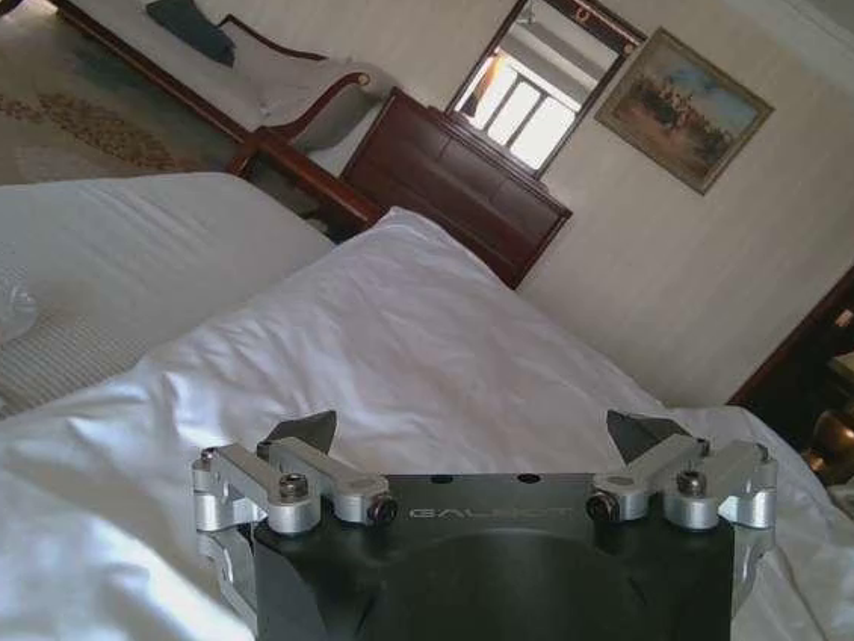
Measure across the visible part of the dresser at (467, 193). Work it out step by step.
True size ≈ 113.1 cm
Opposite edges: (369, 132), (547, 243)
Size in the image = sqrt((547 - 369)^2 + (243 - 132)^2) = 210 px
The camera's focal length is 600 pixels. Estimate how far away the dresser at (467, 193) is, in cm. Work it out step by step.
Depth = focal length * true size / size in the image = 600 * 113.1 / 210 = 323.1 cm
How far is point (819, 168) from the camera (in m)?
3.39
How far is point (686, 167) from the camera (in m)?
3.47
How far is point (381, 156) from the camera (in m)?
3.22
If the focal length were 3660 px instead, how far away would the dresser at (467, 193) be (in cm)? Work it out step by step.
Depth = focal length * true size / size in the image = 3660 * 113.1 / 210 = 1971.2 cm
